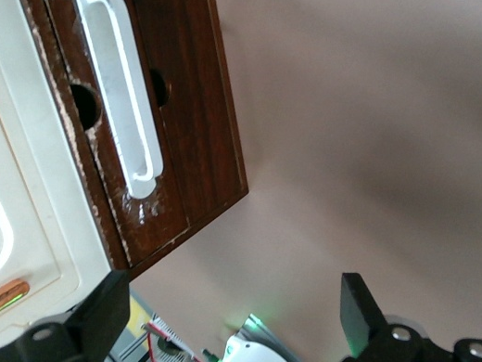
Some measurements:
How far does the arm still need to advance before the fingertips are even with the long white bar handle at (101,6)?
17.0 centimetres
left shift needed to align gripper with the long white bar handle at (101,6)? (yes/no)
yes
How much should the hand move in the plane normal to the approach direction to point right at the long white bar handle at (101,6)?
12.2 centimetres left, then 14.4 centimetres up
